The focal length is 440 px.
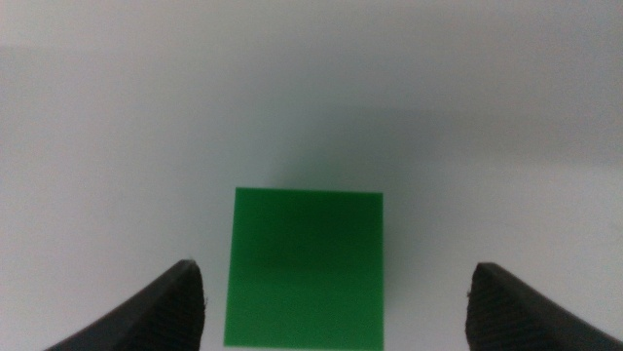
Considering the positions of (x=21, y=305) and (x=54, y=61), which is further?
(x=54, y=61)

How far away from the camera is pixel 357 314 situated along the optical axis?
0.14m

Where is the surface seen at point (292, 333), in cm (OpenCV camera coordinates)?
(-0.4, 4.8, 13.7)

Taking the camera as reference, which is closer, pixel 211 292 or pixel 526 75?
pixel 211 292

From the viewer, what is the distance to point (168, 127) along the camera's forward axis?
0.653 feet

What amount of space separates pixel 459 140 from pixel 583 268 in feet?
0.24

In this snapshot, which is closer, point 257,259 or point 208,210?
point 257,259

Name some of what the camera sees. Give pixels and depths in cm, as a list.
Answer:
- green cube [307, 265]: 14.2 cm

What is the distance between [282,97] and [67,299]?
12.5cm

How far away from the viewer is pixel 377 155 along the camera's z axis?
0.20 meters

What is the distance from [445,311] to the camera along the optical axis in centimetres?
18.2

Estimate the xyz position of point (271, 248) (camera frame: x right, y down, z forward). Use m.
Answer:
(-0.011, 0.023, 0.143)

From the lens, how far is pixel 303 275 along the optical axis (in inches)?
5.55

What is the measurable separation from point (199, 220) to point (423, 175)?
10.1 cm

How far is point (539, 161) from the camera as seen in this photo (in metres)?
0.20

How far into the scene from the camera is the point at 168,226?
0.621 feet

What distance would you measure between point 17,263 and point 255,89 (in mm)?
126

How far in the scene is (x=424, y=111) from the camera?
20.2cm
